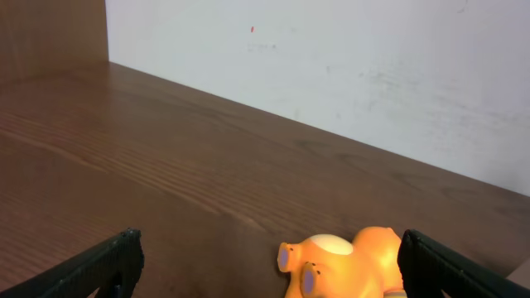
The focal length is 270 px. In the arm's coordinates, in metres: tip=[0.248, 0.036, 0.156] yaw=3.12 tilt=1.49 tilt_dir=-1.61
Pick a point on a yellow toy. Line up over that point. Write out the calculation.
Yellow toy: pixel (341, 269)
Going straight down, the gripper lands: below the picture
Gap right in the picture ≈ 0.089 m
Gap up in the picture ≈ 0.075 m
Picture right, in the arm's axes = (cos(yaw), sin(yaw)) = (cos(3.12), sin(3.12)) = (-1.000, 0.022)
Picture up, in the arm's axes = (-sin(yaw), cos(yaw)) = (-0.022, -1.000)
Move = gap right × picture right + gap up × picture up = 0.089 × (-1.000, 0.022) + 0.075 × (-0.022, -1.000) = (-0.091, -0.073) m
Target = tip + move = (0.248, 0.036) + (-0.091, -0.073) = (0.157, -0.037) m
Length of the move = √((-0.091)² + (-0.073)²) = 0.117 m
Already lined up (within 0.02 m)? 0.117 ≥ 0.02, so no
